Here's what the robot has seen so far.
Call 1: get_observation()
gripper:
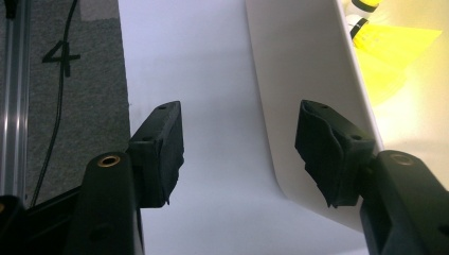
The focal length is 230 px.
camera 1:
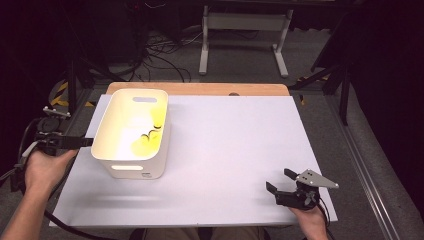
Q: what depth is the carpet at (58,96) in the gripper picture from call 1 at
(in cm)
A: 84.1 cm
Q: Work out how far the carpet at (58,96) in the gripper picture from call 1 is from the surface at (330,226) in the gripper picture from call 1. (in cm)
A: 97.3 cm
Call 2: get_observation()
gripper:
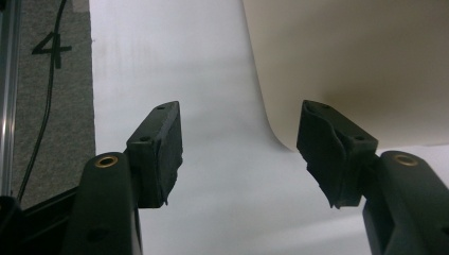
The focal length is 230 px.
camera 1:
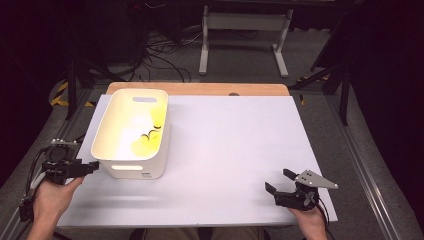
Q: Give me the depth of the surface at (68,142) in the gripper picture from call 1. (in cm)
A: 81.5 cm
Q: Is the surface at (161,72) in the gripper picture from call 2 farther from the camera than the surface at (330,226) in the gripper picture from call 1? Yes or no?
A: No
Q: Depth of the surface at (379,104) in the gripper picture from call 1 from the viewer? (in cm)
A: 24.4 cm
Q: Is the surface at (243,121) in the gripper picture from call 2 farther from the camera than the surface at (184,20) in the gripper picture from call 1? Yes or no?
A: No
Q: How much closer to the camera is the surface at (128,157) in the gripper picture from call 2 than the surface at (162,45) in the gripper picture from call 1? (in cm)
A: 16.1 cm
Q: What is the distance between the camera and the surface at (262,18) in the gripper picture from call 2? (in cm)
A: 19.7 cm
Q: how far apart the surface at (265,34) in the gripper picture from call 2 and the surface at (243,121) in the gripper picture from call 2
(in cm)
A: 7.7 cm
